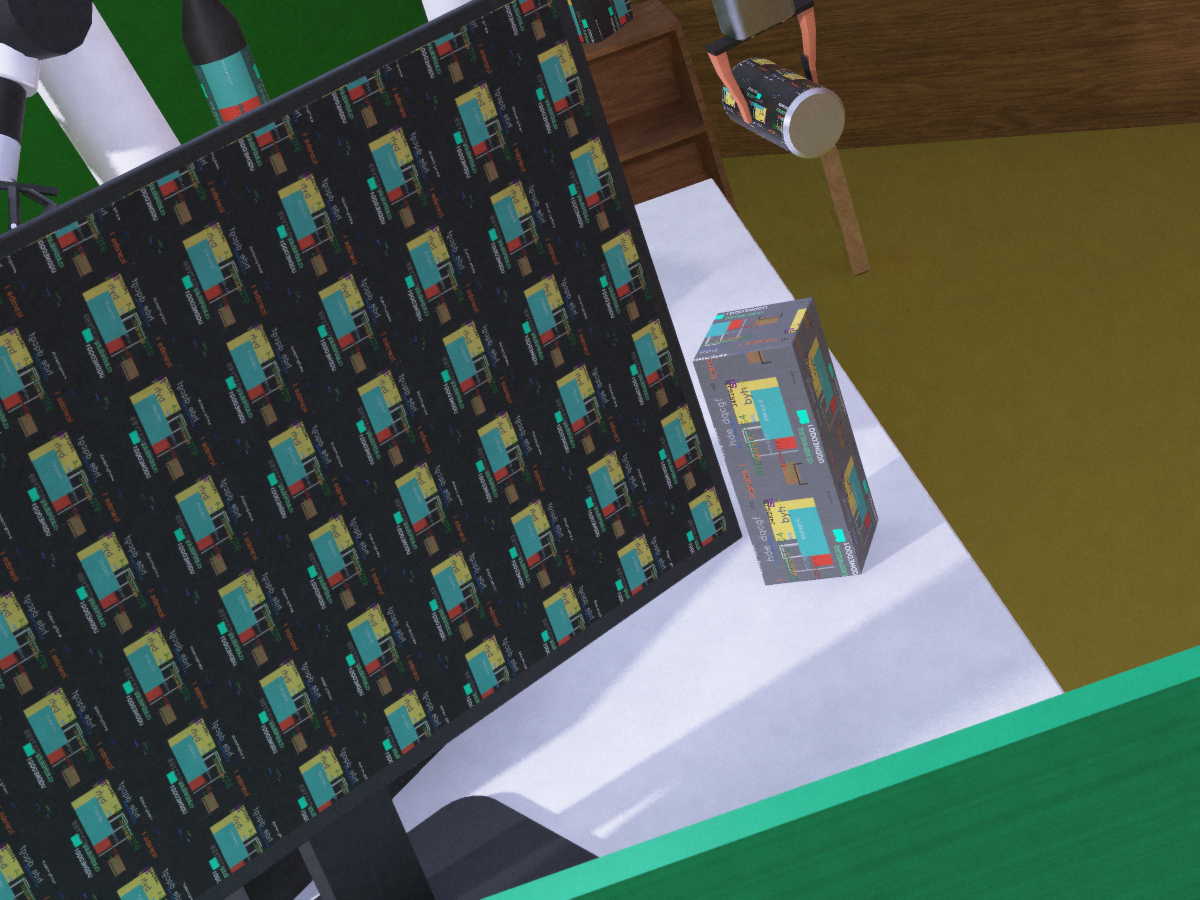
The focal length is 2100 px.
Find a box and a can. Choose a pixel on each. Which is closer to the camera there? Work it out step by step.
Box: pixel (787, 441), depth ≈ 140.9 cm
Can: pixel (787, 108), depth ≈ 188.9 cm
Compare the depths: 140.9 < 188.9
Closer: box
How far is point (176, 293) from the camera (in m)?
1.070
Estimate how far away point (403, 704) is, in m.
1.197
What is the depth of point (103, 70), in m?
1.829
